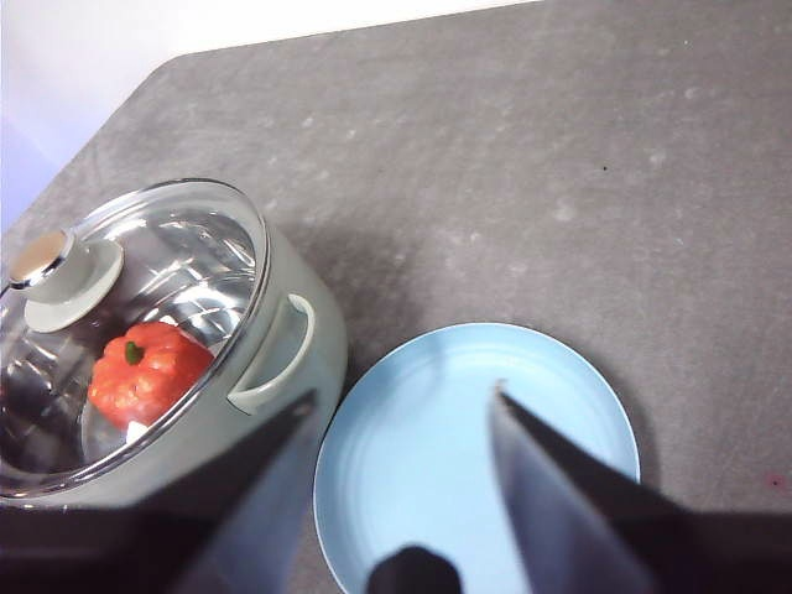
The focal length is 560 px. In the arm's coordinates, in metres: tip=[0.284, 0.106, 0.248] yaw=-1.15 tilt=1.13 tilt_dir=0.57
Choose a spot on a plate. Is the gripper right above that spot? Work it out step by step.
Plate: pixel (477, 459)
Where the gripper would land: below the image
Offset right in the image ≈ -0.020 m
Offset up in the image ≈ 0.094 m
Image right, in the arm's axes = (cos(yaw), sin(yaw)) = (cos(-1.15), sin(-1.15)) = (0.408, -0.913)
Image up, in the arm's axes = (-sin(yaw), cos(yaw)) = (0.913, 0.408)
Move = offset right × image right + offset up × image up = -0.020 × (0.408, -0.913) + 0.094 × (0.913, 0.408) = (0.078, 0.057) m
Target = tip + move = (0.284, 0.106) + (0.078, 0.057) = (0.362, 0.163) m
Length of the move = √(0.078² + 0.057²) = 0.097 m
Lined up (within 0.02 m)? 0.097 ≥ 0.02, so no
